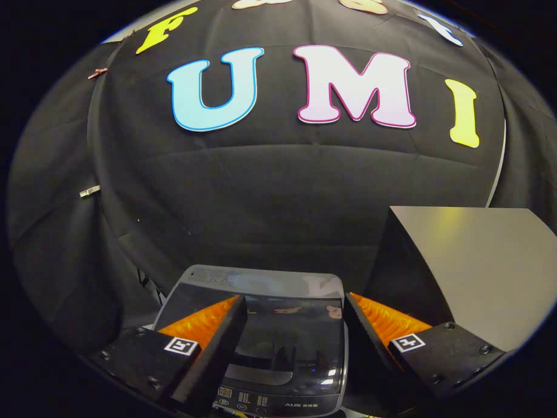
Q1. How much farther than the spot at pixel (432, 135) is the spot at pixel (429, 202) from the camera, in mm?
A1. 103 mm

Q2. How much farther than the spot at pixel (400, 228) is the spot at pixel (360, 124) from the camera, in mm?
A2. 278 mm

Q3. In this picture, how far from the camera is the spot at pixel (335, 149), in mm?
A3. 515 mm

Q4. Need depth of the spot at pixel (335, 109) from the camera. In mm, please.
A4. 461 mm

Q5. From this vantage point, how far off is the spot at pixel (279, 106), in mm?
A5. 475 mm

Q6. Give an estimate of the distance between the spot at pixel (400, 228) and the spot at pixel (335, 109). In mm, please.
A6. 433 mm

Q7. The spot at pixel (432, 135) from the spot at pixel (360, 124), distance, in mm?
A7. 250 mm

